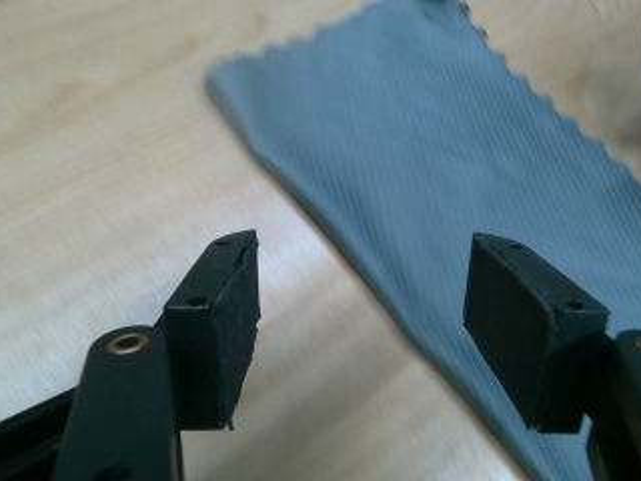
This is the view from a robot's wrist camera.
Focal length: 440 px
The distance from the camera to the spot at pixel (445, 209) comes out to fifteen centimetres.
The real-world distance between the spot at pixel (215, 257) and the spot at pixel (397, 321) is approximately six centimetres.
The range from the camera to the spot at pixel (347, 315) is thirteen centimetres.
